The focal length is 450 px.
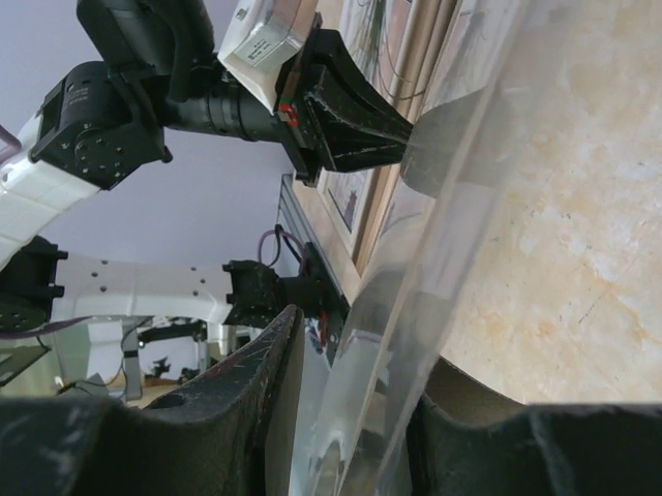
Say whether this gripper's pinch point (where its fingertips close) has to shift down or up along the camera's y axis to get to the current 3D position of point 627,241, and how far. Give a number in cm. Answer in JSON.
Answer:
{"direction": "up", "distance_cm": 2.5}

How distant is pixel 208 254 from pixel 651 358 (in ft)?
2.750

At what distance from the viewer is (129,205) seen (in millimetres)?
830

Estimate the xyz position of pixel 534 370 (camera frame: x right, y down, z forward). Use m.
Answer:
(0.131, 0.079, 0.281)

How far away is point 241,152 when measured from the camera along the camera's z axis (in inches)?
33.05

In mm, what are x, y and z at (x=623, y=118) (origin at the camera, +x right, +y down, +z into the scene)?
(147, -65, 217)

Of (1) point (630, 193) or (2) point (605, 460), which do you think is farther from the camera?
(1) point (630, 193)

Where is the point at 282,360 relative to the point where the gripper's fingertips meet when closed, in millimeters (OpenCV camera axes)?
(-13, 4, -48)

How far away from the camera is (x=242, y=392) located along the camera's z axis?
0.077 m

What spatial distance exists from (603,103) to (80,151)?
333mm

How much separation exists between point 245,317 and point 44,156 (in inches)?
12.90

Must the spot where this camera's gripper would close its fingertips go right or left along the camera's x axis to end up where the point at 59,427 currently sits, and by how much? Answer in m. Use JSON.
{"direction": "left", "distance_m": 0.022}

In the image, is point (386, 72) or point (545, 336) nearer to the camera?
point (545, 336)

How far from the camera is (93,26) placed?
0.272 metres

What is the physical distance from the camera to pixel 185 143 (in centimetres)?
79.9

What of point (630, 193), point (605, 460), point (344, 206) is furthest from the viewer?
point (344, 206)

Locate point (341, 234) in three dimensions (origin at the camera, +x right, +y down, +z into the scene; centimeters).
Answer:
(1.5, -1.8, 59.2)

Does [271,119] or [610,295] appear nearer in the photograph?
[610,295]

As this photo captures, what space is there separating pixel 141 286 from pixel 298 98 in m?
0.356

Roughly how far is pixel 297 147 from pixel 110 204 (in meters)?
0.630

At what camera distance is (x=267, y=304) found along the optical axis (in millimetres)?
595

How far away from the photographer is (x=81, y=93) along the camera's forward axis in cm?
31.5

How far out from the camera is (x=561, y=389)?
0.260 meters

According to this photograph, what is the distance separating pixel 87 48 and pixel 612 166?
0.723 metres

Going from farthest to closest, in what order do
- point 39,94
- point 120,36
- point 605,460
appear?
point 39,94, point 120,36, point 605,460

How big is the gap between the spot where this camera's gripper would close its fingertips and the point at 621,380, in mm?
173

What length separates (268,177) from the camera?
0.885 metres
